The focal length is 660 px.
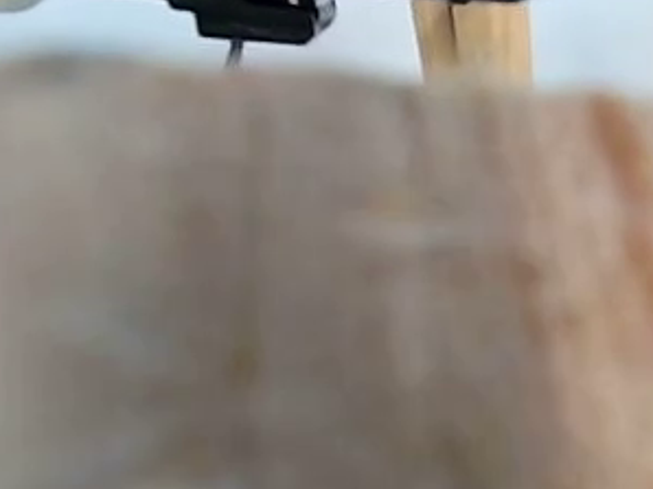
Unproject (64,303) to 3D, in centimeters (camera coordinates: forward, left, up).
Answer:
(6.8, 2.3, -0.6)

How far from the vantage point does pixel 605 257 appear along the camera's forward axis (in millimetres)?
69

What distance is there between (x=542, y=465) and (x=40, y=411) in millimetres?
40

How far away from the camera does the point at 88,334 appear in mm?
64

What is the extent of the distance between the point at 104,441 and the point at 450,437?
1.06 inches

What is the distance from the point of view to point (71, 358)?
0.062 metres

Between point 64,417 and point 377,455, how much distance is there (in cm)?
2.5

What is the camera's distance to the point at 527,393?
0.057 m

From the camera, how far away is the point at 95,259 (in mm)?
74

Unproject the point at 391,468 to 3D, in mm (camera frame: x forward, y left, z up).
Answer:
(51, -5, -18)

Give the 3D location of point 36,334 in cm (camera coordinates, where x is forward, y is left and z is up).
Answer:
(6.5, 2.5, -0.8)

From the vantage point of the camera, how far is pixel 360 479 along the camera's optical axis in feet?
0.166

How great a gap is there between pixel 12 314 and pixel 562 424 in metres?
0.050

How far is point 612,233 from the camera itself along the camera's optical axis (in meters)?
0.071

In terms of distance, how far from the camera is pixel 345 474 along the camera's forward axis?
0.168 ft

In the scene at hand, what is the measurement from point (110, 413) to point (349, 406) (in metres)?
0.019

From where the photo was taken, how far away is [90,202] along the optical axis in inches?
3.15
